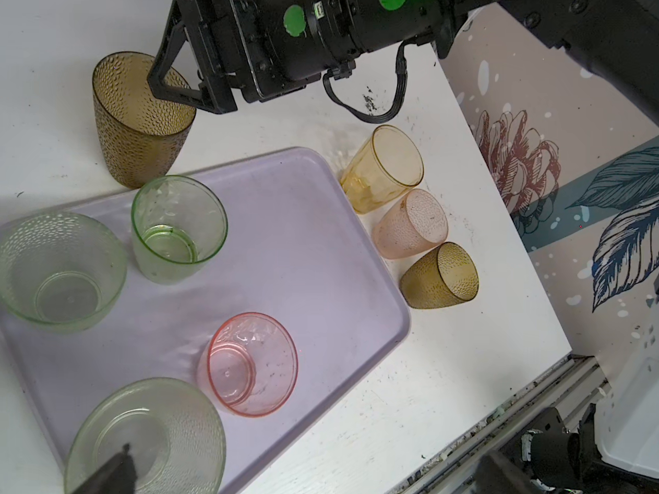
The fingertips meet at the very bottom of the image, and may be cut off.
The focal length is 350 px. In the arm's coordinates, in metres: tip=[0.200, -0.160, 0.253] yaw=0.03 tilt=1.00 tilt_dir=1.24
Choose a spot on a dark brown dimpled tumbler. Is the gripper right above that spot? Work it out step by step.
Dark brown dimpled tumbler: at (141, 154)
Spot straight below the gripper: (186, 458)
Gap right in the image ≈ -0.058 m
Gap up in the image ≈ 0.210 m
Image right, in the arm's axes = (cos(yaw), sin(yaw)) = (cos(0.03), sin(0.03)) = (1.000, 0.030)
Image up, in the arm's axes = (-sin(yaw), cos(yaw)) = (-0.030, 1.000)
Move = gap right · image right + gap up · image up = -0.058 · (1.000, 0.030) + 0.210 · (-0.030, 1.000) = (-0.064, 0.208) m
New position = tip + move = (0.200, -0.160) + (-0.064, 0.208) = (0.136, 0.048) m
Distance to move = √((-0.064)² + 0.208²) = 0.218 m
Lined up (within 0.02 m)? 0.218 ≥ 0.02, so no
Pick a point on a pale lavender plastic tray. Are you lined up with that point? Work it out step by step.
Pale lavender plastic tray: at (297, 267)
Spot straight below the gripper: (186, 458)
Gap right in the image ≈ 0.124 m
Gap up in the image ≈ 0.181 m
Image right, in the arm's axes = (cos(yaw), sin(yaw)) = (cos(0.03), sin(0.03)) = (1.000, 0.030)
Image up, in the arm's axes = (-sin(yaw), cos(yaw)) = (-0.030, 1.000)
Move = gap right · image right + gap up · image up = 0.124 · (1.000, 0.030) + 0.181 · (-0.030, 1.000) = (0.119, 0.185) m
New position = tip + move = (0.200, -0.160) + (0.119, 0.185) = (0.319, 0.025) m
Distance to move = √(0.119² + 0.185²) = 0.220 m
Lined up (within 0.02 m)? 0.220 ≥ 0.02, so no
